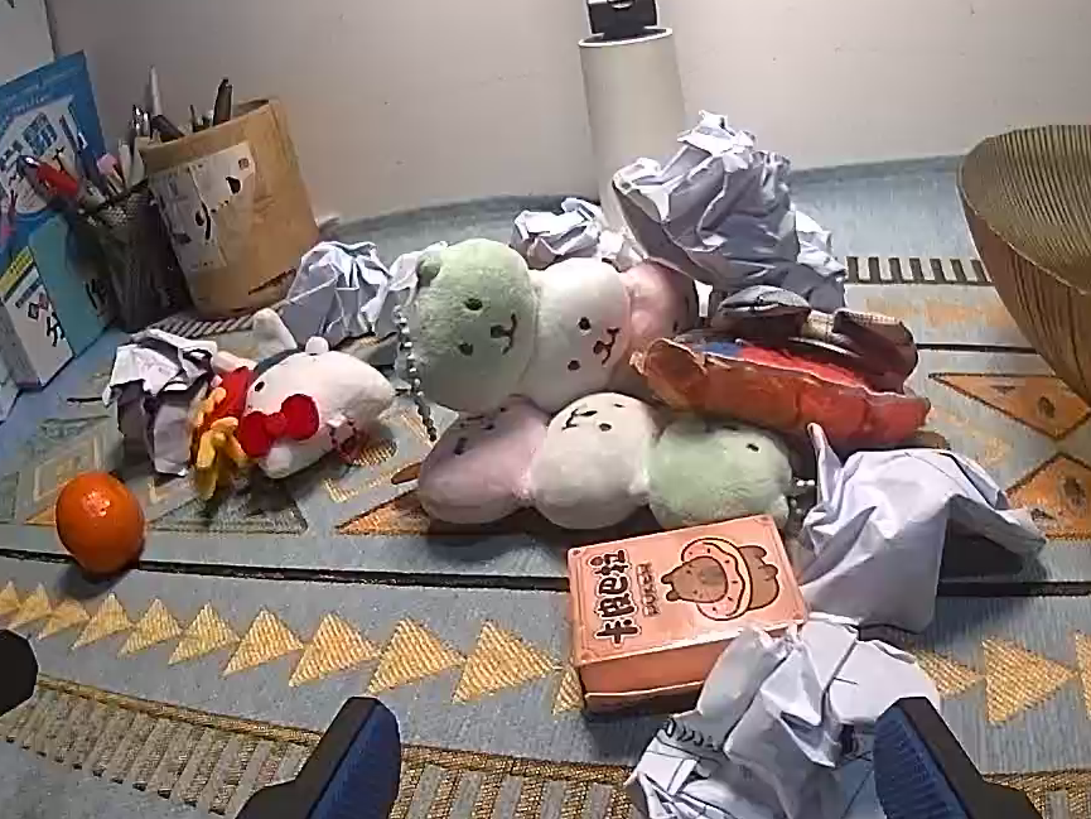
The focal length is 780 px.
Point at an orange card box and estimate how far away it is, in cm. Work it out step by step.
Location: (660, 603)
Edges: (570, 637), (801, 597)
Span in pixels = sqrt((801 - 570)^2 + (637 - 597)^2) = 234 px
Physical span ≈ 5.6 cm
Depth = focal length * physical span / span in pixels = 780 * 5.6 / 234 = 18.7 cm
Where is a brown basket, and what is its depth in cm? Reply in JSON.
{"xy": [1080, 216], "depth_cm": 30.3}
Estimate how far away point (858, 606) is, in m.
0.187
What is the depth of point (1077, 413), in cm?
25.0
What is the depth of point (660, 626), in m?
0.180
